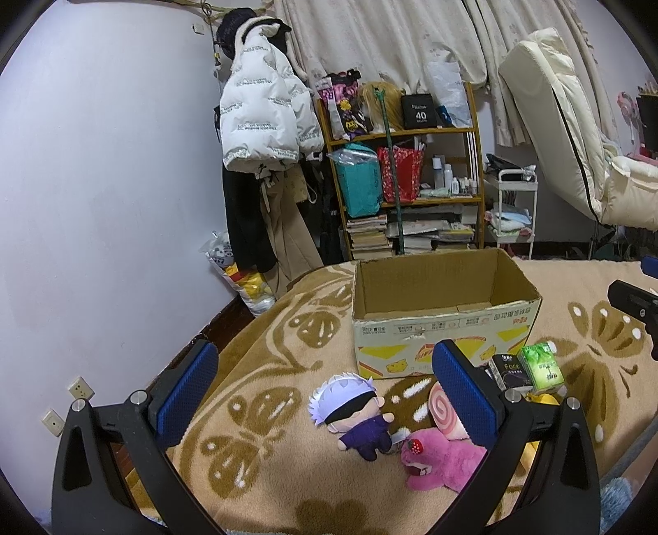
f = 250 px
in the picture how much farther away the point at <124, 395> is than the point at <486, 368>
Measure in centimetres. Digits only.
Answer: 42.1
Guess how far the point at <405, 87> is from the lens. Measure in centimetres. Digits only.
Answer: 95.7
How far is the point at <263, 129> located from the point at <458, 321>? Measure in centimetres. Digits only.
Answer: 82.1
